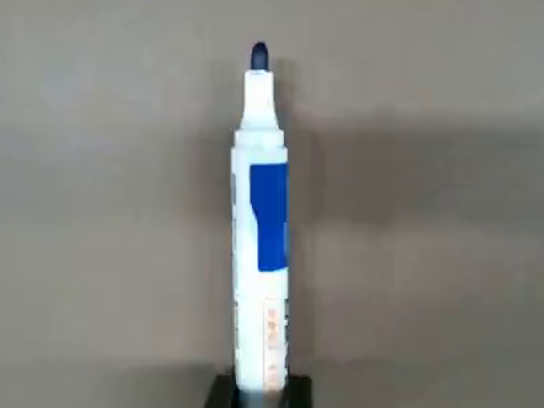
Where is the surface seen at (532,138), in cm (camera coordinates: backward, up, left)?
(-15.3, 2.0, -7.8)

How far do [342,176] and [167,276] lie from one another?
0.062 m

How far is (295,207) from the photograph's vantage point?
6.23 inches

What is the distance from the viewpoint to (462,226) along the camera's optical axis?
0.157 m

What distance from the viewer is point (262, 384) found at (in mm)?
138

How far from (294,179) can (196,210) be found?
3.1cm

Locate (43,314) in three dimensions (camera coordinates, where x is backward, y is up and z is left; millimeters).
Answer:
(-165, -35, 73)

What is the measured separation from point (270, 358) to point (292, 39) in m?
0.091

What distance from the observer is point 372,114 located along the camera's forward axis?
0.506 ft

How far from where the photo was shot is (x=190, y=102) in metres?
0.156

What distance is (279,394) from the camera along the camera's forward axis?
0.140 m

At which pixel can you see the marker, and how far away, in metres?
(262,298), 0.135 metres

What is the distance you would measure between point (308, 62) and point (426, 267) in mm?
72

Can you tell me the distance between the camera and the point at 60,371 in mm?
166

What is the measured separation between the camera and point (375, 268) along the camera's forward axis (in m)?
0.159
